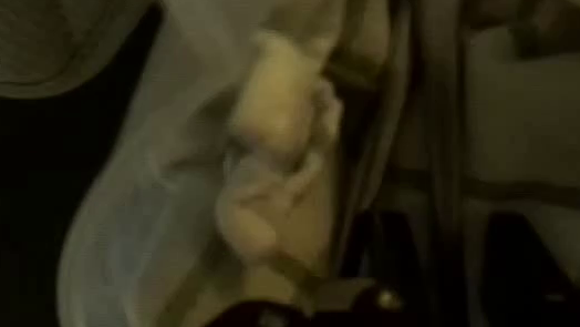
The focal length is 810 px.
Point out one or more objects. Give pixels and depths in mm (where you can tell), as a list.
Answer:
- translucent plastic jug [91, 256]
- long shiny metal utensil [442, 37]: 155 mm

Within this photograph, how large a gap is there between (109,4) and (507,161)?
0.114 metres

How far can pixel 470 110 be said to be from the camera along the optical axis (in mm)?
161

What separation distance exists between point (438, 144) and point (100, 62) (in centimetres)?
10.9

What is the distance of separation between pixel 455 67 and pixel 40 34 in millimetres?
120

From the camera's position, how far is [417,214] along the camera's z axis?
0.170 m

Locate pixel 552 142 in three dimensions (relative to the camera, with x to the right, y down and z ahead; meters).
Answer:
(0.051, -0.004, 0.157)

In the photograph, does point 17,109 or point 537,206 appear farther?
point 17,109

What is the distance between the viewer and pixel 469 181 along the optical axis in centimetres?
16.5

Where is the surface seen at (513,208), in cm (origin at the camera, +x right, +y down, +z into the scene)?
(4.5, 0.9, 16.2)

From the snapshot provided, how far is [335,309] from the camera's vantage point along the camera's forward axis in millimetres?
136

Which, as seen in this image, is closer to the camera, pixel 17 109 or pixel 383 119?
pixel 383 119

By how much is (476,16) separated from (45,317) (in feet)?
0.701

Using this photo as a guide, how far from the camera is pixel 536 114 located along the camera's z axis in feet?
0.514

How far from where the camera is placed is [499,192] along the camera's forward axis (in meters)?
0.163

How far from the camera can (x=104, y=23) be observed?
0.719 ft

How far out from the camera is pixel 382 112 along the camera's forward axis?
16.2cm
